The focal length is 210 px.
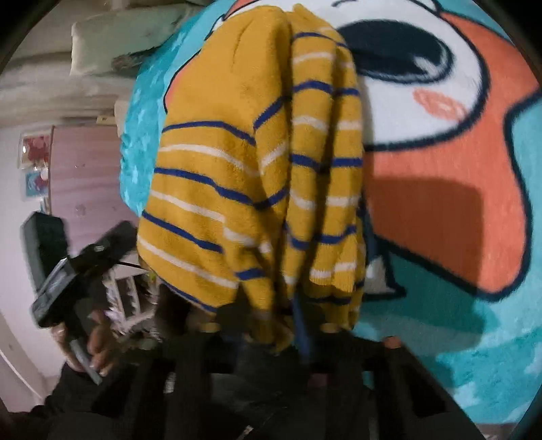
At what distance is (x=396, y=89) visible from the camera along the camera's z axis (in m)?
0.103

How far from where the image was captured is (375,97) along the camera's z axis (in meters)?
0.115

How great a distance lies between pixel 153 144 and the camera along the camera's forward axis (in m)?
0.351

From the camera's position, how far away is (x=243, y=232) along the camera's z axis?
0.351 ft

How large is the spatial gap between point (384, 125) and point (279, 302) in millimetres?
138

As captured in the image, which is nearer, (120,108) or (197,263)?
(197,263)

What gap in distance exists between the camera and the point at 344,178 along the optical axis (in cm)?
10.9

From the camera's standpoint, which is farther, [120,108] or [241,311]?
[120,108]

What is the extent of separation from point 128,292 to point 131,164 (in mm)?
2097

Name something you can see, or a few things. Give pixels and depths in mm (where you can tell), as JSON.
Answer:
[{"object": "pillow", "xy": [129, 44]}, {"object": "pink cupboard", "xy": [81, 169]}, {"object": "sweater", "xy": [237, 152], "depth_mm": 113}]

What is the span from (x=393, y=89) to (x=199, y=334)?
190 millimetres

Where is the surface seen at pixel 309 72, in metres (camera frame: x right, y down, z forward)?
(0.023, -0.089, 0.090)

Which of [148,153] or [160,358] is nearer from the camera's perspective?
[160,358]

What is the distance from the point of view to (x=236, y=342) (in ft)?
0.250

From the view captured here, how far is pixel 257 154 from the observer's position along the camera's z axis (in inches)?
4.35

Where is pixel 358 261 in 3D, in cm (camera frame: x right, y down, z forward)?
(5.8, 1.9, 12.7)

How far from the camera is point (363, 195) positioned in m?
0.137

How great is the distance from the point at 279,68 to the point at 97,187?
1.987 metres
